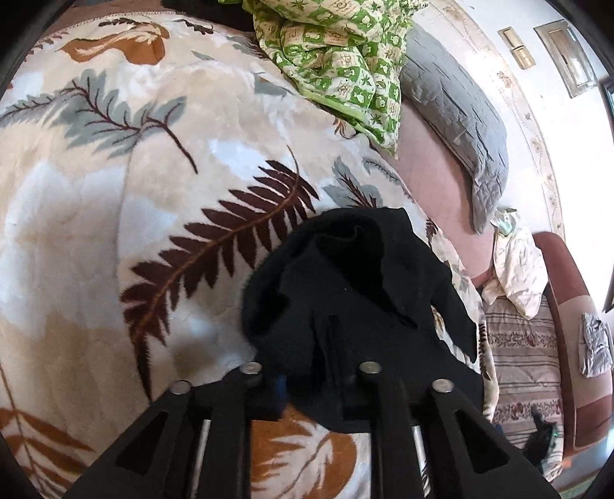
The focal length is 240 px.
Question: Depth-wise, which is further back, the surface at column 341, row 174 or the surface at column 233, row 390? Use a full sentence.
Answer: The surface at column 341, row 174 is the more distant one.

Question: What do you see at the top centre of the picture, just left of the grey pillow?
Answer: It is a bunched-up green and white patterned cloth.

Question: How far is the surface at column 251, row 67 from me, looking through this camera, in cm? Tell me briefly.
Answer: It's 25.5 cm away.

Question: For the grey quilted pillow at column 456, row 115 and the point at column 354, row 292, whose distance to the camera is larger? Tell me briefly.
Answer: The farther one is the grey quilted pillow.

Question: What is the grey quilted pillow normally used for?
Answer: Resting the head on

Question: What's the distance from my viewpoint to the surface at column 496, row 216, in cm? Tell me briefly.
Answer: The surface at column 496, row 216 sits about 58.6 cm away.

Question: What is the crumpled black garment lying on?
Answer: A leaf-patterned blanket

